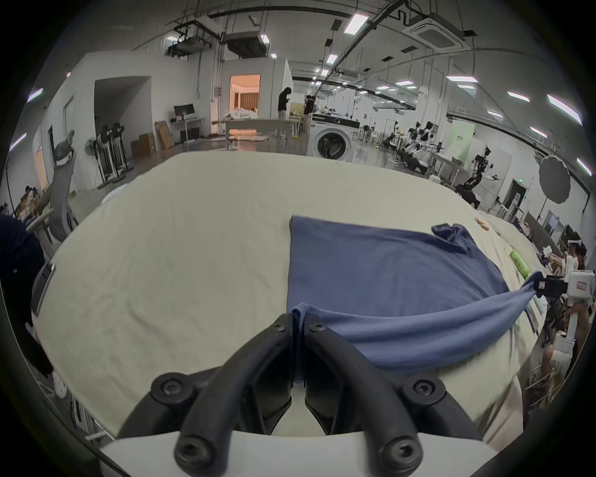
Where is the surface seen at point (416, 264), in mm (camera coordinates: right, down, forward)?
(261, 56, 333)

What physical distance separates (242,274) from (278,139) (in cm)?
578.9

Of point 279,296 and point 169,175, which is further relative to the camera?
point 169,175

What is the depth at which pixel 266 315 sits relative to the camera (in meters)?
0.223

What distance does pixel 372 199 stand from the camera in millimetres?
563

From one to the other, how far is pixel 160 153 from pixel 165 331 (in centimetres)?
542.4

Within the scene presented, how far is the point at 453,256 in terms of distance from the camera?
36.5cm

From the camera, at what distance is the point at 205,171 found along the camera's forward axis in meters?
0.617

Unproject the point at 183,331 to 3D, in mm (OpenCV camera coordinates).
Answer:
(-153, 124, 181)

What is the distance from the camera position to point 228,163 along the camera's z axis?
715 mm

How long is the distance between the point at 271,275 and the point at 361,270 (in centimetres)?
16.1

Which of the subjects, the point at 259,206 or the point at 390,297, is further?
the point at 259,206

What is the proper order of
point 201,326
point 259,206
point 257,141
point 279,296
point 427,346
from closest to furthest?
1. point 427,346
2. point 201,326
3. point 279,296
4. point 259,206
5. point 257,141

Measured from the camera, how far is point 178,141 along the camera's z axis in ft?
13.944

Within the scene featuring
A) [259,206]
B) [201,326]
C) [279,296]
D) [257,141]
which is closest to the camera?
[201,326]

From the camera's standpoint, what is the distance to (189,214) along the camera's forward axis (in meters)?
0.381

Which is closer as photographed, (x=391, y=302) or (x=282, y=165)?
(x=391, y=302)

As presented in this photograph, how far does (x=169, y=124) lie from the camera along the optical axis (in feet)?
11.990

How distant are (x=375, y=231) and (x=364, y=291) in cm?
18.0

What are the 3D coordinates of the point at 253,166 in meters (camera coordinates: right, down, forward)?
(-0.193, -0.305, 0.692)

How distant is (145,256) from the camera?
26.1cm

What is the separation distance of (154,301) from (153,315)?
0.024 m

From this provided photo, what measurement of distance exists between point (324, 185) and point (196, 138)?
20.009 ft
